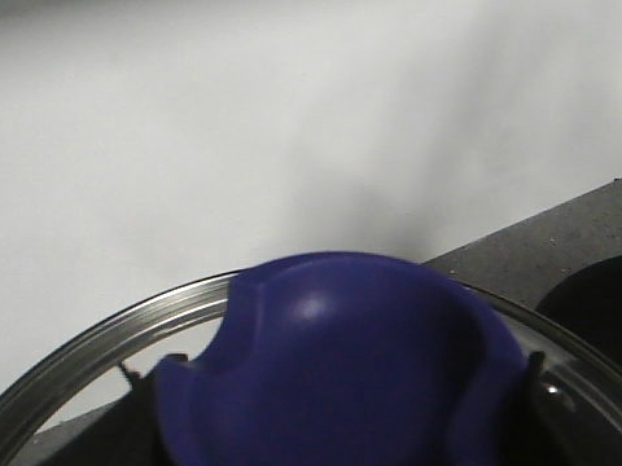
The photo places pixel (590, 278) at a depth of 313 mm.
From the lens, pixel (38, 190) is about 352 mm away.
Pixel (217, 319) has a depth from the camera of 191 mm.
Measured from the camera, pixel (535, 436) is 101 mm away.
